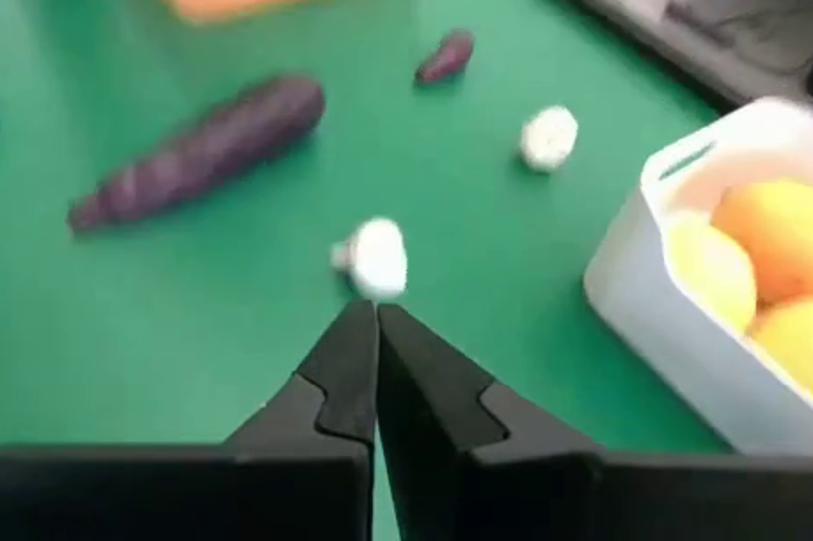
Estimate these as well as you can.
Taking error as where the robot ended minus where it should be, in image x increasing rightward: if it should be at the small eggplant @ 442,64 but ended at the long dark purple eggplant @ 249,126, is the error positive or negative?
negative
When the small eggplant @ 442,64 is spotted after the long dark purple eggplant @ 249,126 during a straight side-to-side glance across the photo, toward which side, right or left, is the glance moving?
right
